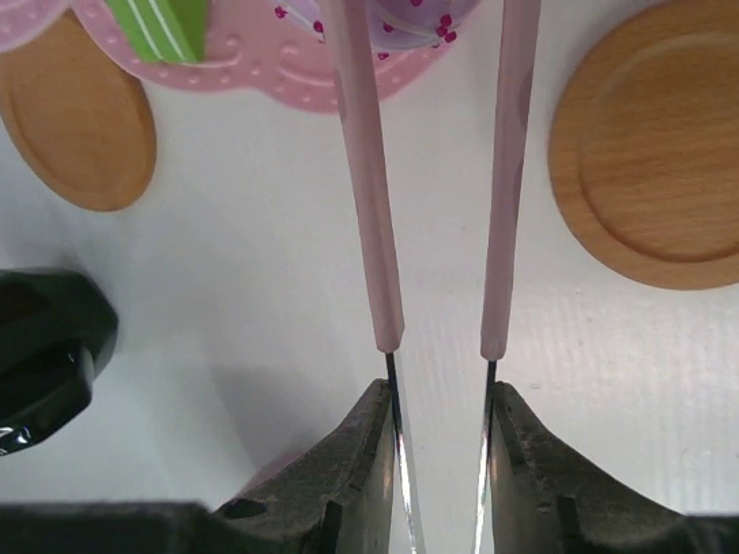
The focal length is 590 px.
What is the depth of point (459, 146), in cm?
21.2
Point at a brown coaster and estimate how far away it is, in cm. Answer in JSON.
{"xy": [704, 134], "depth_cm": 17.7}
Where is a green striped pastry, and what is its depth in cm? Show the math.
Pixel: (159, 31)
Edge pixels: (123, 30), (204, 30)
Apparent size = 204 − 123 = 81 px
Physical size ≈ 3.0 cm
Depth = focal length × physical size / apparent size = 590 × 3.0 / 81 = 21.9 cm
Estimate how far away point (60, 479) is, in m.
0.44
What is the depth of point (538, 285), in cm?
22.6
